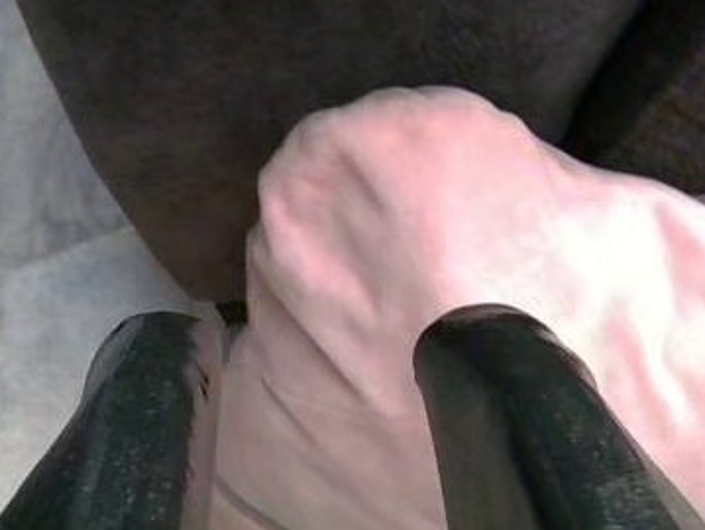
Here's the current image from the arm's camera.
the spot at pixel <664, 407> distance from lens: 11in
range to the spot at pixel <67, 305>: 22in
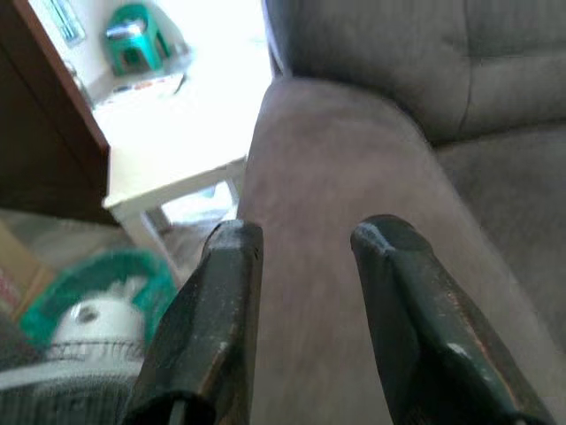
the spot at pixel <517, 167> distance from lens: 21in
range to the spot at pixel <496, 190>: 20in
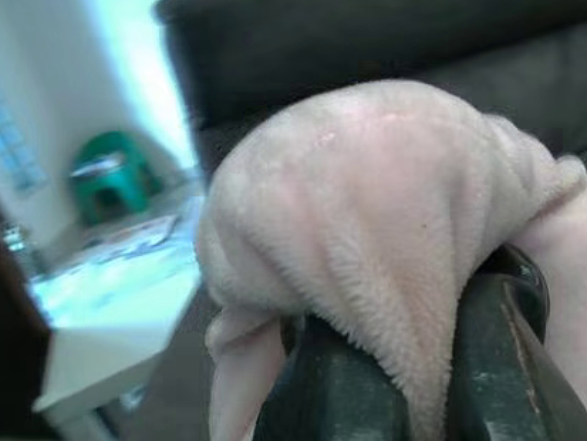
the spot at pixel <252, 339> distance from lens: 4in
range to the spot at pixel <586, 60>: 34in
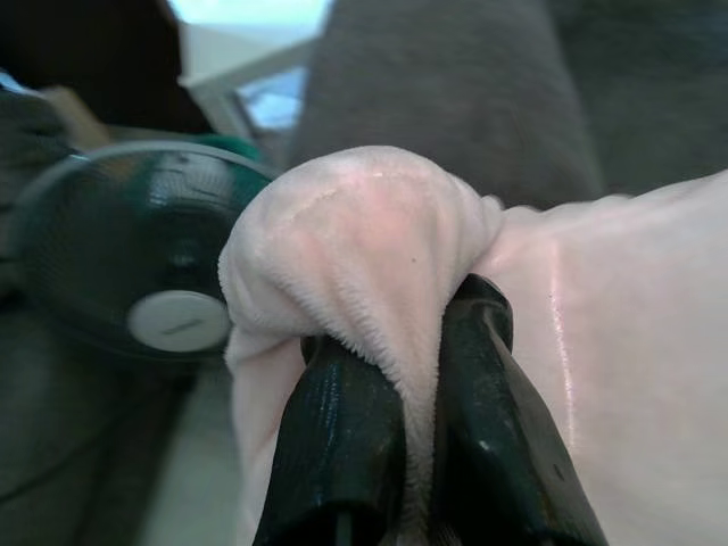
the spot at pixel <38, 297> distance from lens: 19in
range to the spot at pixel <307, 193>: 3in
